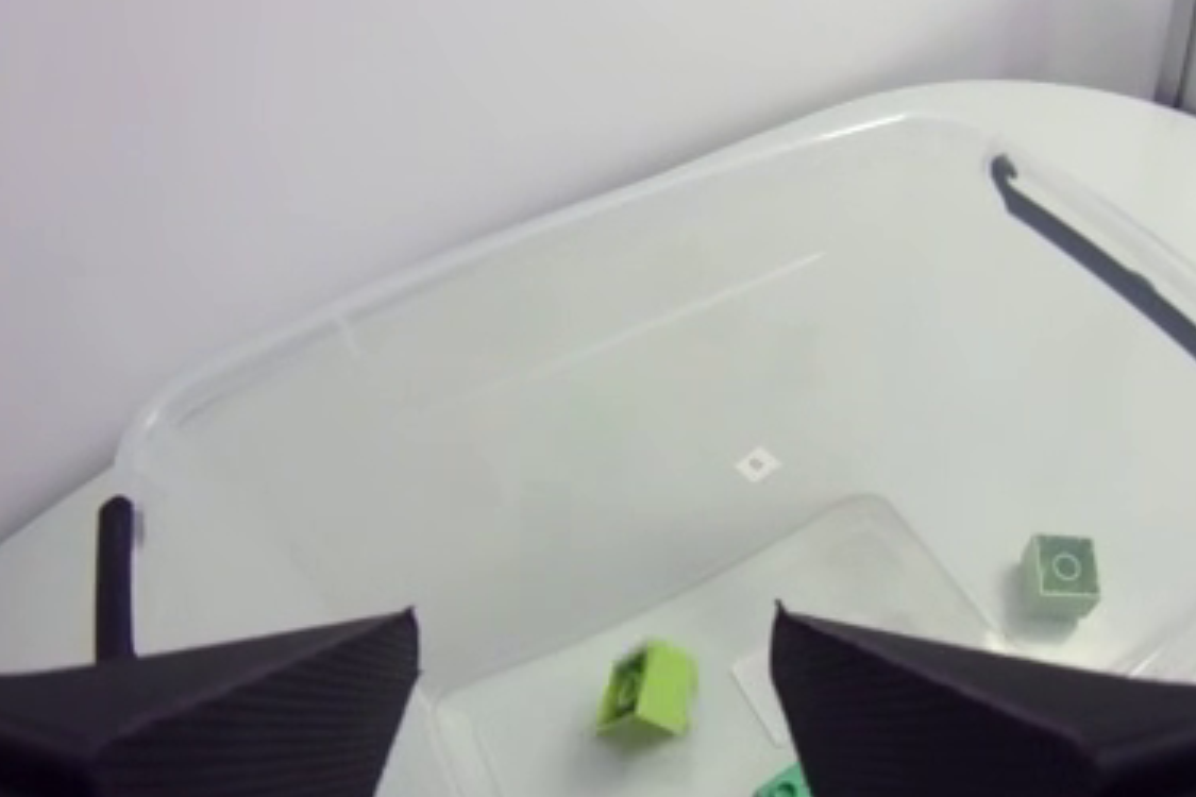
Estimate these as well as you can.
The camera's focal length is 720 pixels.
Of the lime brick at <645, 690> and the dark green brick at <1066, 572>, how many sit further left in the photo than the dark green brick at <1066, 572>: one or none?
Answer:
one
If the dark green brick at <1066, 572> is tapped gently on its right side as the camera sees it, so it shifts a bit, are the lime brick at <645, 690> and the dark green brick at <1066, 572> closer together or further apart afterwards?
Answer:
closer together
